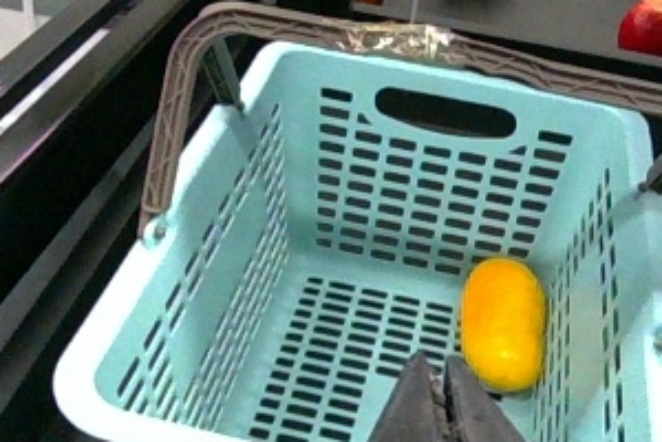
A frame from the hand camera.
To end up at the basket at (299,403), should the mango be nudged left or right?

left

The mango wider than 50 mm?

yes

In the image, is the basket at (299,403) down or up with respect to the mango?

down

